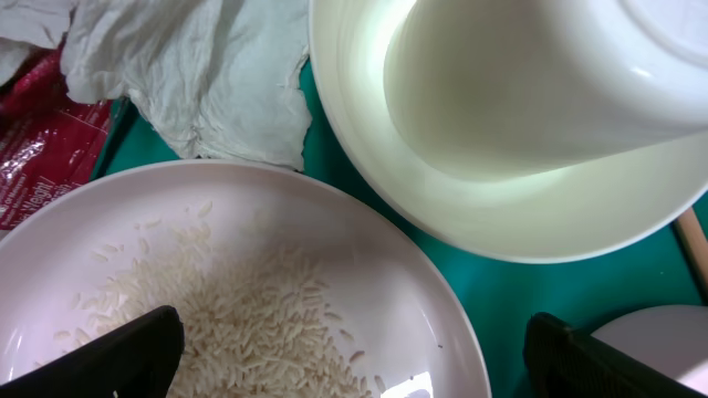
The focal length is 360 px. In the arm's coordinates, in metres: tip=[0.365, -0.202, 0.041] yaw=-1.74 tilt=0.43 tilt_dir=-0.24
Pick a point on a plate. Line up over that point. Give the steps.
Plate: pixel (392, 297)
Spot straight below the gripper: (348, 285)
Offset right in the image ≈ 0.017 m
Offset up in the image ≈ -0.005 m
Image right, in the arm's axes = (cos(yaw), sin(yaw)) = (cos(-1.74), sin(-1.74)) = (-0.168, -0.986)
Image up, in the arm's axes = (-sin(yaw), cos(yaw)) = (0.986, -0.168)
Move = offset right × image right + offset up × image up = 0.017 × (-0.168, -0.986) + (-0.005) × (0.986, -0.168) = (-0.008, -0.016) m
Target = tip + move = (0.365, -0.202) + (-0.008, -0.016) = (0.357, -0.218) m
Distance to move = √((-0.008)² + (-0.016)²) = 0.018 m
Lined up already (within 0.02 m)? 0.018 < 0.02, so yes
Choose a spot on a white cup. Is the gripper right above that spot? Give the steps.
White cup: pixel (537, 86)
Spot straight below the gripper: (348, 285)
Offset right in the image ≈ 0.035 m
Offset up in the image ≈ 0.056 m
Image right, in the arm's axes = (cos(yaw), sin(yaw)) = (cos(-1.74), sin(-1.74)) = (-0.168, -0.986)
Image up, in the arm's axes = (-sin(yaw), cos(yaw)) = (0.986, -0.168)
Move = offset right × image right + offset up × image up = 0.035 × (-0.168, -0.986) + 0.056 × (0.986, -0.168) = (0.049, -0.044) m
Target = tip + move = (0.365, -0.202) + (0.049, -0.044) = (0.414, -0.246) m
Distance to move = √(0.049² + (-0.044)²) = 0.066 m
Lined up (within 0.02 m)? 0.066 ≥ 0.02, so no
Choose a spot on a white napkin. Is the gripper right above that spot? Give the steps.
White napkin: pixel (202, 59)
Spot straight below the gripper: (348, 285)
Offset right in the image ≈ -0.047 m
Offset up in the image ≈ 0.076 m
Image right, in the arm's axes = (cos(yaw), sin(yaw)) = (cos(-1.74), sin(-1.74)) = (-0.168, -0.986)
Image up, in the arm's axes = (-sin(yaw), cos(yaw)) = (0.986, -0.168)
Move = offset right × image right + offset up × image up = -0.047 × (-0.168, -0.986) + 0.076 × (0.986, -0.168) = (0.083, 0.034) m
Target = tip + move = (0.365, -0.202) + (0.083, 0.034) = (0.448, -0.168) m
Distance to move = √(0.083² + 0.034²) = 0.090 m
Lined up (within 0.02 m)? 0.090 ≥ 0.02, so no
